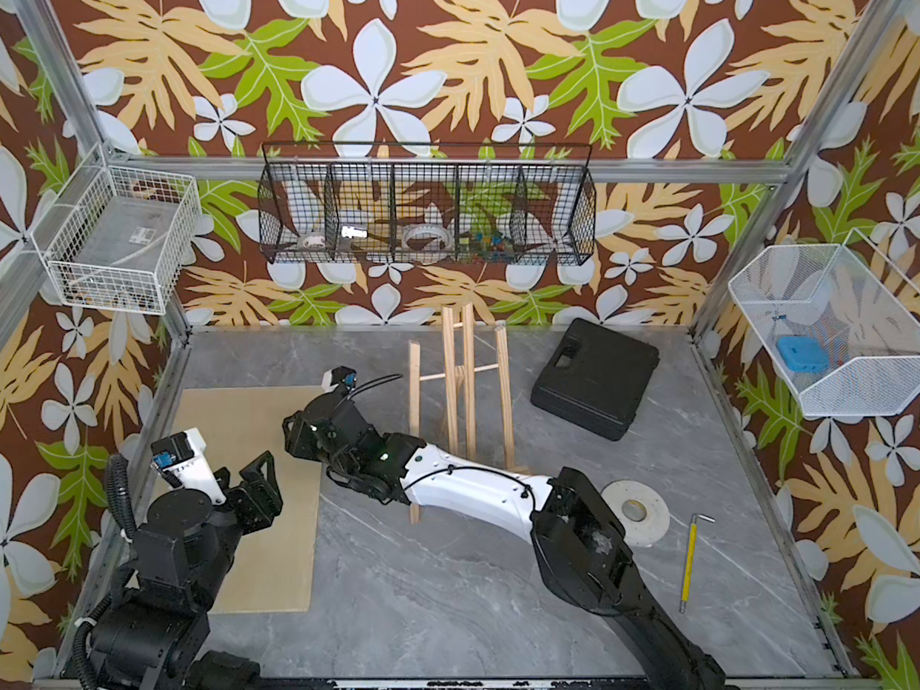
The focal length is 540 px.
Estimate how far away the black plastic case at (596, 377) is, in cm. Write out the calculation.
Physical size ~ 20.0 cm
Opposite edges: (551, 354), (642, 400)
Apparent size = sqrt((642 - 551)**2 + (400 - 354)**2) = 102 px
Distance = focal length * physical size / apparent size = 540 * 20.0 / 102 = 105.9 cm
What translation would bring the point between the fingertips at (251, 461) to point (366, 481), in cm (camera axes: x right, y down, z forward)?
15.1, 2.2, -2.1
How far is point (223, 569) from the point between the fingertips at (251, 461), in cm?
17.2
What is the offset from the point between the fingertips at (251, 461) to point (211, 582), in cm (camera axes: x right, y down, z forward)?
1.1, 9.5, -16.8
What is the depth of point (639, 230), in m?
1.071
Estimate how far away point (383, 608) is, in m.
0.853
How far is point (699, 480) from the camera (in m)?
0.998
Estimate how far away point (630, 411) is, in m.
1.043
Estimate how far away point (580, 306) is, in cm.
122.6
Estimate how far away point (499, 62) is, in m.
0.830
